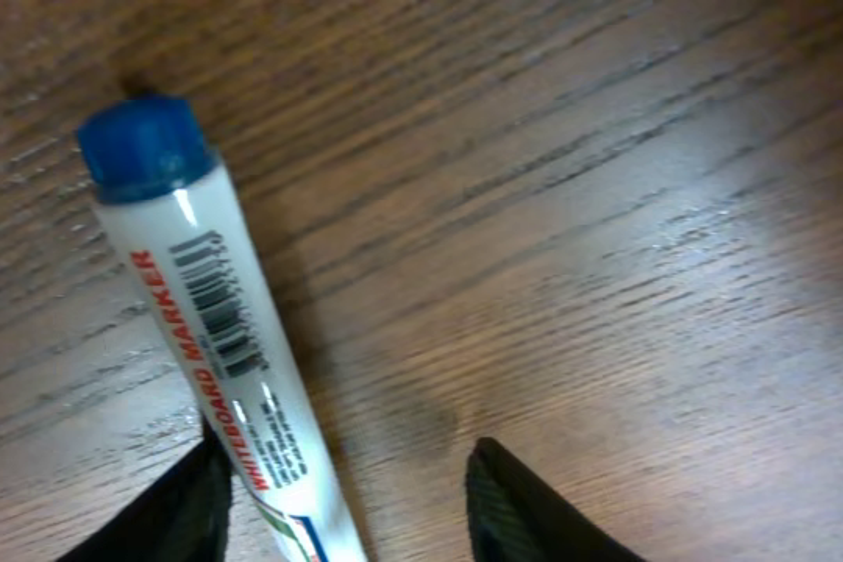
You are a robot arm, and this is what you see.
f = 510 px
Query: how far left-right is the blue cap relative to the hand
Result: Left: 2.2 centimeters
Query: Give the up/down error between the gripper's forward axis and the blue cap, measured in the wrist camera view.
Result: Up: 6.2 centimeters
